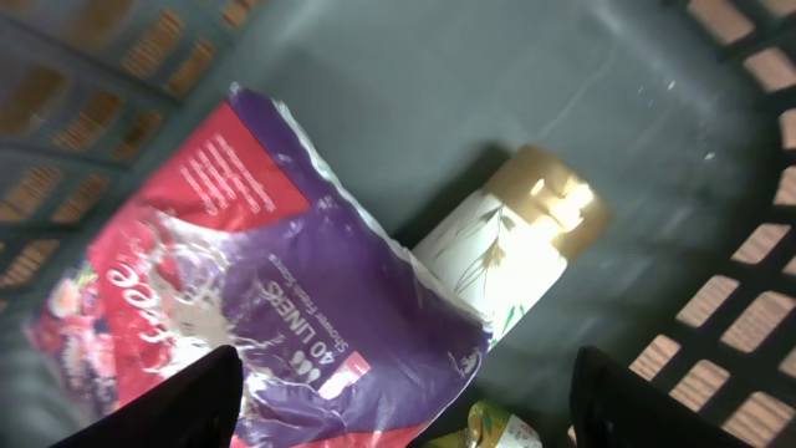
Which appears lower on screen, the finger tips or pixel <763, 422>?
Pixel <763, 422>.
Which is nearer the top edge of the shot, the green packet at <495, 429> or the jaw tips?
The jaw tips.
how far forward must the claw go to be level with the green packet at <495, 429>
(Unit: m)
Roughly 0.046 m.
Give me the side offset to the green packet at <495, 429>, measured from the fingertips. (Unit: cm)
Right: 4.2 cm.
